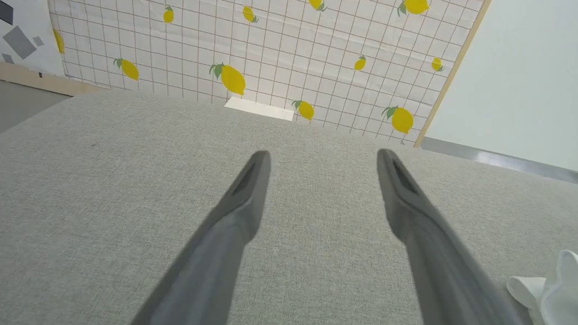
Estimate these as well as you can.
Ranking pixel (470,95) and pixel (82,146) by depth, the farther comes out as pixel (470,95).
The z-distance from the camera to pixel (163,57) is 89 cm.
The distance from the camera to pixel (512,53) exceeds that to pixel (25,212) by 68 cm.
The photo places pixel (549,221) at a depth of 32 cm.
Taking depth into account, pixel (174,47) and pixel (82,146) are 68 cm apart.
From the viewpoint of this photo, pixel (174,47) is 86 cm away.
